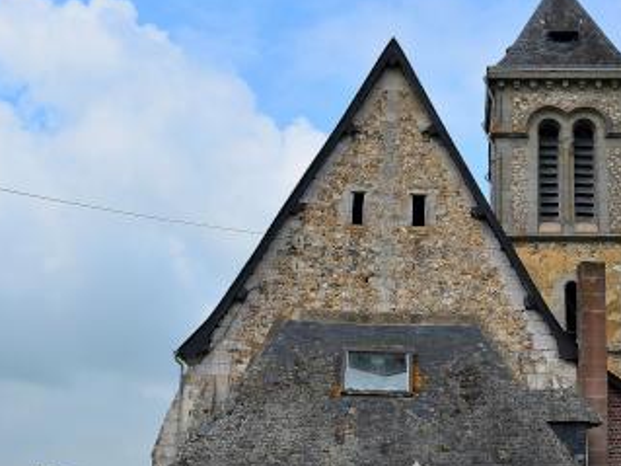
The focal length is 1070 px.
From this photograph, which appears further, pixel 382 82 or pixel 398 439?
pixel 382 82

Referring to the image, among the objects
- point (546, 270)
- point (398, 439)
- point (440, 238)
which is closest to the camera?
point (398, 439)

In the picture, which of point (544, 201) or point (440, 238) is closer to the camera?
point (440, 238)

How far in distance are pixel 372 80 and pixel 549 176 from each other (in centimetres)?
1494

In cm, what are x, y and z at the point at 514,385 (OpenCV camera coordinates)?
(292, 217, 1502)

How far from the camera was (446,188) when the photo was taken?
16.7 m

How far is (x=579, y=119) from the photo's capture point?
102ft

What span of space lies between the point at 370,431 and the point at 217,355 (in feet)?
9.91

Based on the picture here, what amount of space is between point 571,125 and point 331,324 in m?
17.4

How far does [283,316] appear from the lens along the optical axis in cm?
1628

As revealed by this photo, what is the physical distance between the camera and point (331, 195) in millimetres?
16892

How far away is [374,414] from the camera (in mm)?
14452

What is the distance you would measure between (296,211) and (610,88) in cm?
1737

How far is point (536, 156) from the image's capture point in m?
31.0

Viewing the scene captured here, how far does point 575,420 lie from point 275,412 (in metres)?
4.18

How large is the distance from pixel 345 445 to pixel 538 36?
876 inches

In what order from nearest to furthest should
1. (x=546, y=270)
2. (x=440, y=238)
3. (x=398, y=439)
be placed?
(x=398, y=439)
(x=440, y=238)
(x=546, y=270)

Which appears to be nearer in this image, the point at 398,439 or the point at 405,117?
the point at 398,439

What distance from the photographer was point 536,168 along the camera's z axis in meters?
30.9

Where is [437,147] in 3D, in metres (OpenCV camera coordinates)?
(2.02, -1.37, 17.00)

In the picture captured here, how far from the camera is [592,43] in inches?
1276

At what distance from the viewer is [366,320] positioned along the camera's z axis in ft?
53.1

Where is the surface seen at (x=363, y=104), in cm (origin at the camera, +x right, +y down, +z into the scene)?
(86, -208, 1733)
